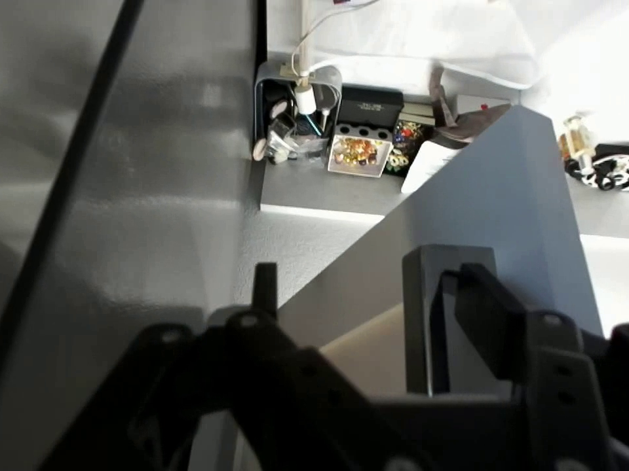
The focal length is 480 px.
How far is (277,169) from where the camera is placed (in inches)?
38.51

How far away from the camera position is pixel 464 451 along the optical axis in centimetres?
8.5

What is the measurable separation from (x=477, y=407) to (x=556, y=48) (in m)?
0.836

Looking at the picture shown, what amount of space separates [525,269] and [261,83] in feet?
2.366

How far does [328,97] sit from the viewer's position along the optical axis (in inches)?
33.12

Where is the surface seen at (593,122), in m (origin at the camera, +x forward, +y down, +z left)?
(0.917, -0.206, -0.505)

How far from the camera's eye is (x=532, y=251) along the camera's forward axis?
0.583 feet

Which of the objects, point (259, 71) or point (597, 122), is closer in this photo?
point (259, 71)

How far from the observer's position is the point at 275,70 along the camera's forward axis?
81.1 centimetres

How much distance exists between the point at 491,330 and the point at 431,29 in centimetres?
72.4

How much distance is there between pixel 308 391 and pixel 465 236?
0.144 metres

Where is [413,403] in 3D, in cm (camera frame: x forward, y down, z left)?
(9.6, 3.3, -1.9)

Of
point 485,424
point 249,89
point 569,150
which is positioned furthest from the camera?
point 569,150

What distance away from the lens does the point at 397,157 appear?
94.8cm

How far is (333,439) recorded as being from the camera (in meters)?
0.076

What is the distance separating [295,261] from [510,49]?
50.1cm

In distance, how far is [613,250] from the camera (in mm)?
992

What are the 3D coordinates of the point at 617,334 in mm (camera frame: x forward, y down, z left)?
(121, 24, -72)

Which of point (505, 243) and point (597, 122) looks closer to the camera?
point (505, 243)

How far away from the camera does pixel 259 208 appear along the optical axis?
947 mm

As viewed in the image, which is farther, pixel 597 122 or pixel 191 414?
pixel 597 122

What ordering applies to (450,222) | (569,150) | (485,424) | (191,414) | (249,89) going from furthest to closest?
(569,150)
(249,89)
(450,222)
(191,414)
(485,424)

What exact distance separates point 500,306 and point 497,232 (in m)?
0.067
